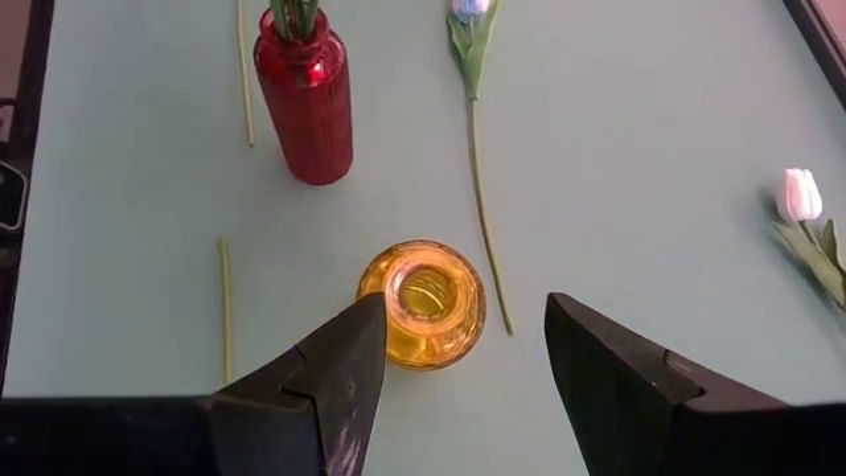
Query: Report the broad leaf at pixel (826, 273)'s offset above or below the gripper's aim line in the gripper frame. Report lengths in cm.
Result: down by 9.6 centimeters
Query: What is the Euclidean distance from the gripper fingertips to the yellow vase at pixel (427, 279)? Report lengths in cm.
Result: 11.4 centimeters
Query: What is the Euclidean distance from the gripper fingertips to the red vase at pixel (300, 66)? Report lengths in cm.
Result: 18.3 centimeters
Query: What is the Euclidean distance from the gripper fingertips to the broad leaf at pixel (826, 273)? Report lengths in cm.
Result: 40.6 centimeters
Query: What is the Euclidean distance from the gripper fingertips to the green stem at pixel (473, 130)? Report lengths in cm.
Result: 28.7 centimeters
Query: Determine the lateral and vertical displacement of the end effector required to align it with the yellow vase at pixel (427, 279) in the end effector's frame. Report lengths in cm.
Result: left by 1.1 centimeters, down by 4.2 centimeters
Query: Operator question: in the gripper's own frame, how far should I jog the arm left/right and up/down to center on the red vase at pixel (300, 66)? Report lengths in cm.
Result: left by 8.0 centimeters, up by 6.2 centimeters
